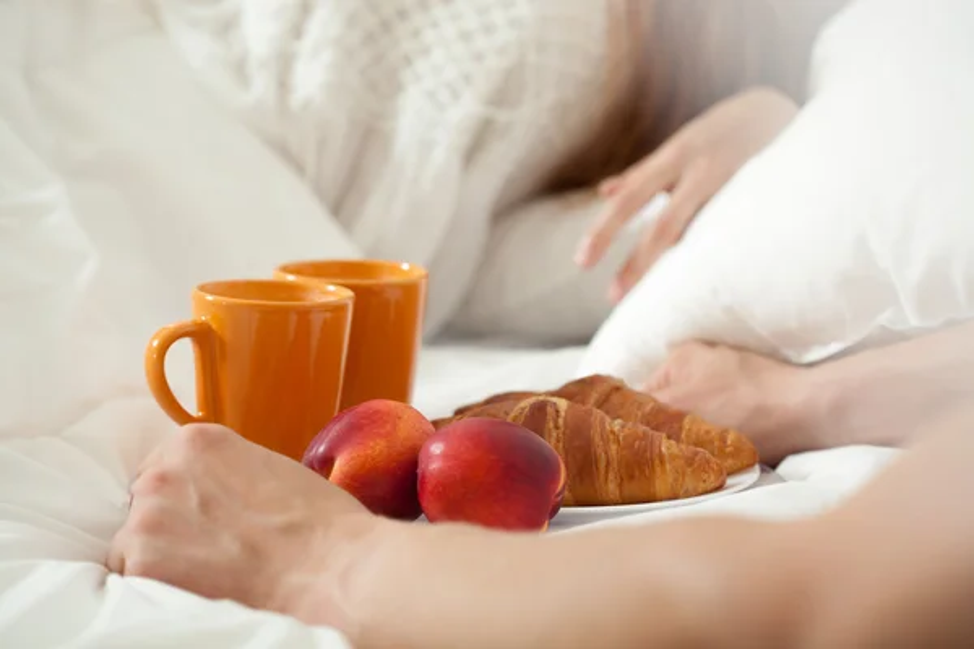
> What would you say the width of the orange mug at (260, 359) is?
Probably around 4.3 inches.
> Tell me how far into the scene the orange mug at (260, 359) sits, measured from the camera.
The camera is 34.2 inches from the orange mug at (260, 359).
